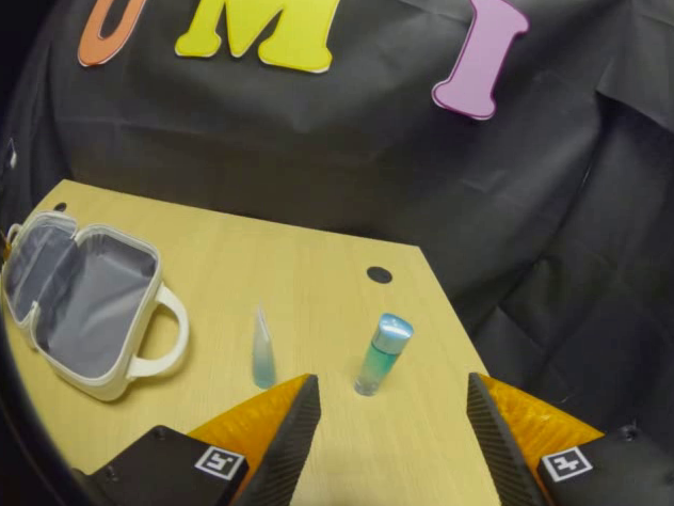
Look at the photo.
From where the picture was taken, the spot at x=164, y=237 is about 24.3 inches away.
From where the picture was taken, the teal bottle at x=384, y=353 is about 14.0 inches away.
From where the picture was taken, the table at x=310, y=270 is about 25.5 inches away.
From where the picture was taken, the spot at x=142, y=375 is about 12.9 inches away.
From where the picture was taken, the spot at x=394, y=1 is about 18.7 inches away.
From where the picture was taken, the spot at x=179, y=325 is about 16.3 inches away.
